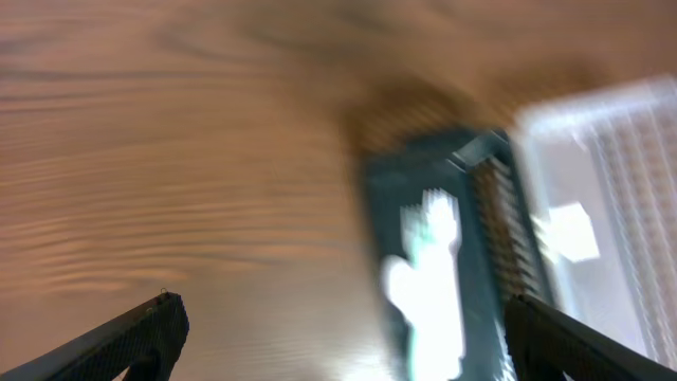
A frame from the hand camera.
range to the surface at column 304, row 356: 13.4 inches
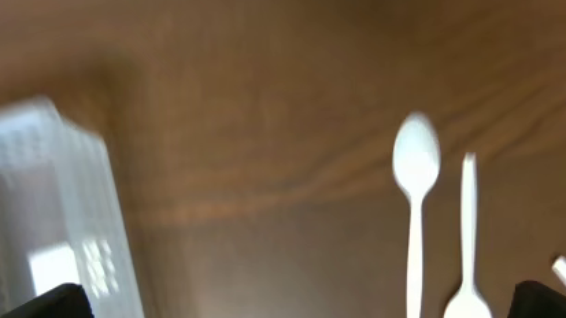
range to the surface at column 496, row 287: 13.5 inches
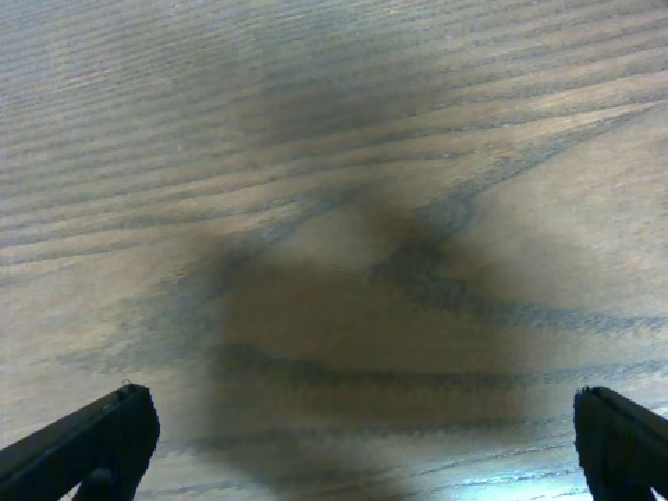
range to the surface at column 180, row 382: 6.4 inches
